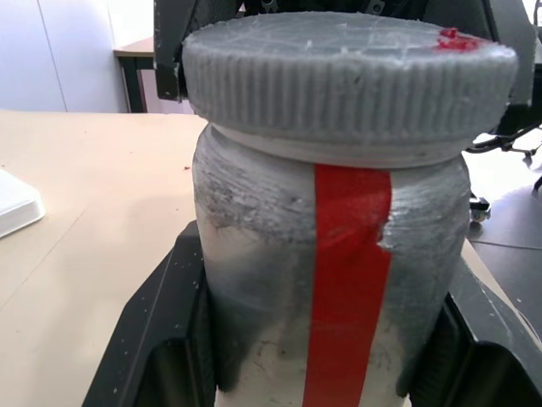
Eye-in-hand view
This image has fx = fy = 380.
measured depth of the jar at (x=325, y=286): 55 millimetres.
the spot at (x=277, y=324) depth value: 58 millimetres.
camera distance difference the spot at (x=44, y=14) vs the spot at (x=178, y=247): 816 millimetres.
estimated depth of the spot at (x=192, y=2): 70 millimetres.
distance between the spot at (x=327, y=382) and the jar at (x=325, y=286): 19 millimetres.
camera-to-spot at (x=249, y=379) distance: 67 millimetres.
